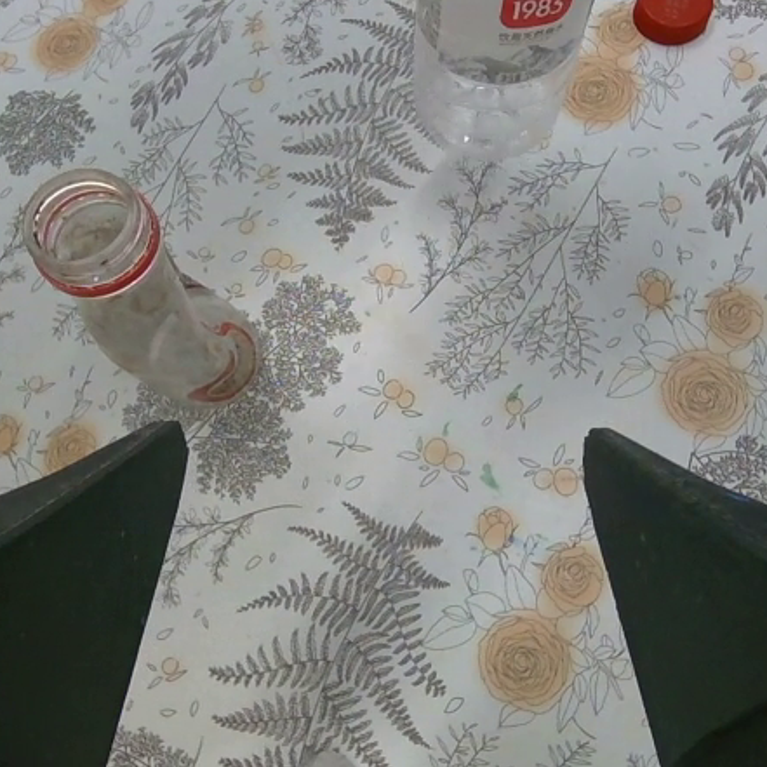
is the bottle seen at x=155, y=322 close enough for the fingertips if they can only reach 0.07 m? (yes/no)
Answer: no
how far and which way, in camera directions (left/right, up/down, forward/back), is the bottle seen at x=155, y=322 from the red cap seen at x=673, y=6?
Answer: left: 0.236 m, down: 0.176 m and back: 0.119 m
